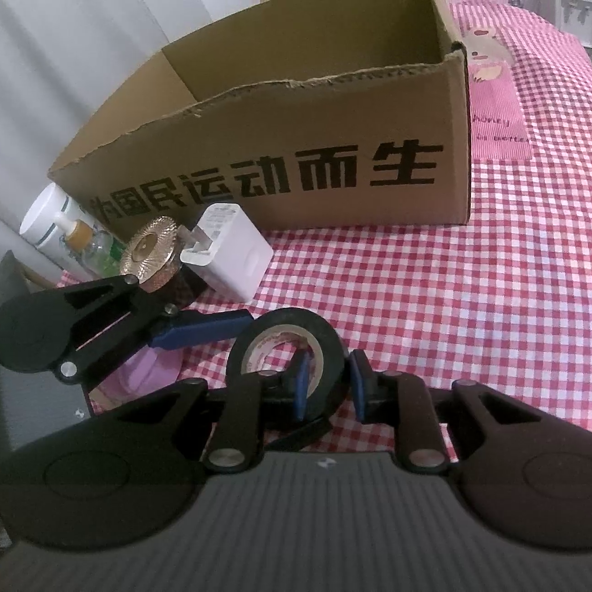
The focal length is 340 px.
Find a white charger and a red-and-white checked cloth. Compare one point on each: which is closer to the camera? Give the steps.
White charger: pixel (232, 255), depth ≈ 19.0 cm
Red-and-white checked cloth: pixel (555, 301), depth ≈ 15.1 cm
Compare the depths: 15.1 < 19.0
Answer: red-and-white checked cloth
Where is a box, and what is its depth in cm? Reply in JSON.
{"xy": [310, 114], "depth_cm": 13.7}
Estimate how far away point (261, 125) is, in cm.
14.7
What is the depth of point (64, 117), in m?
0.91
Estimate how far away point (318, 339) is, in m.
0.15
